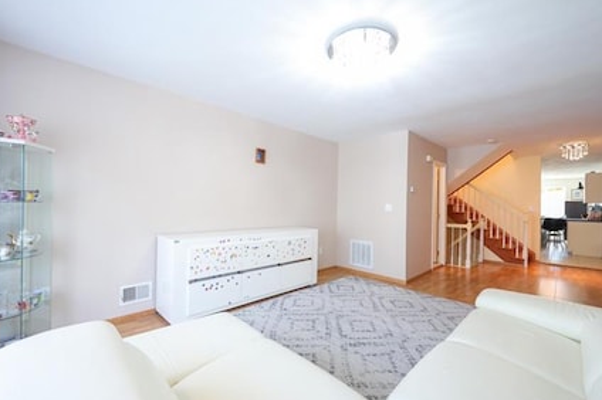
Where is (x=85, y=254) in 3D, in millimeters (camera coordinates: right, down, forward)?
(-1864, 491, 2467)

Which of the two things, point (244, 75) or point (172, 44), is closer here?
point (172, 44)

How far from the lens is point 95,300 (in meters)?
2.50

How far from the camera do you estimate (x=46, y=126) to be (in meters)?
2.32

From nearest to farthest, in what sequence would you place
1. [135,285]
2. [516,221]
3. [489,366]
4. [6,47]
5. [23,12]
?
[489,366], [23,12], [6,47], [135,285], [516,221]

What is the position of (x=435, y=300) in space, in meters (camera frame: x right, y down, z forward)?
(1.62, 1.21, 3.24)

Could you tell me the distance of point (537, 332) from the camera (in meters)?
1.45

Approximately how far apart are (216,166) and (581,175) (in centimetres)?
1129

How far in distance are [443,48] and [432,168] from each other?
10.1ft

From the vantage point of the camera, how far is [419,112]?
132 inches

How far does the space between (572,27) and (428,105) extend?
1382mm

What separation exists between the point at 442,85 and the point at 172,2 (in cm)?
227

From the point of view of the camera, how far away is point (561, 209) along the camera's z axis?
10.6 metres

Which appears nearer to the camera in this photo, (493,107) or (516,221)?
(493,107)

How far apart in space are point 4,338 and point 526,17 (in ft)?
13.3

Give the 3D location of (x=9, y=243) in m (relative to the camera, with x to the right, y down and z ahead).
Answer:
(-2.06, 0.32, 2.02)

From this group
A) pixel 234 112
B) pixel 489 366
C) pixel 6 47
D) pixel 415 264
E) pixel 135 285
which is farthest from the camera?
pixel 415 264

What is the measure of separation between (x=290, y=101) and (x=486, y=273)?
434 centimetres

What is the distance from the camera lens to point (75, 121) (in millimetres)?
2446

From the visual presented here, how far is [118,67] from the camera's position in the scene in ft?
8.14

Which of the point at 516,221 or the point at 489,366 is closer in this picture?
the point at 489,366

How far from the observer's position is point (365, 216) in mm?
4481

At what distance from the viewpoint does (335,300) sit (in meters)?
3.19
